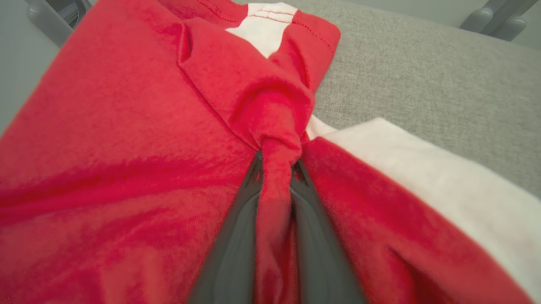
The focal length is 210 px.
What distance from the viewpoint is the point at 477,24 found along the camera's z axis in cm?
37.5

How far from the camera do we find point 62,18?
1.243 ft

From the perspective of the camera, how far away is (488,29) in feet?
1.228
